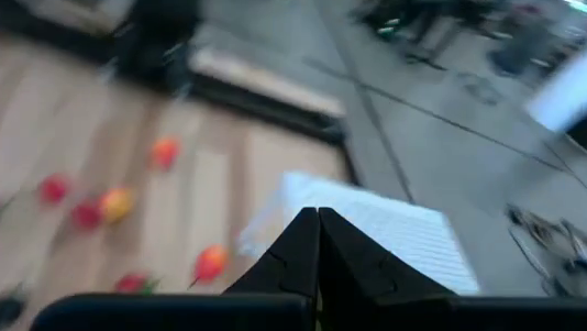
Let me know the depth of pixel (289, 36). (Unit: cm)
Its depth is about 318.6 centimeters.
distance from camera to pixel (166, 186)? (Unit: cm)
43.8 centimeters from the camera.
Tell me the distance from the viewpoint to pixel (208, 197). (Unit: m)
0.458 meters or so.
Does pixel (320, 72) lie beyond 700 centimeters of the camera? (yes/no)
No
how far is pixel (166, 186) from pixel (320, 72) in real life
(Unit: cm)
Around 270.8 centimeters, point to point.
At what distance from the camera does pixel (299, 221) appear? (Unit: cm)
About 9.5 centimeters from the camera.
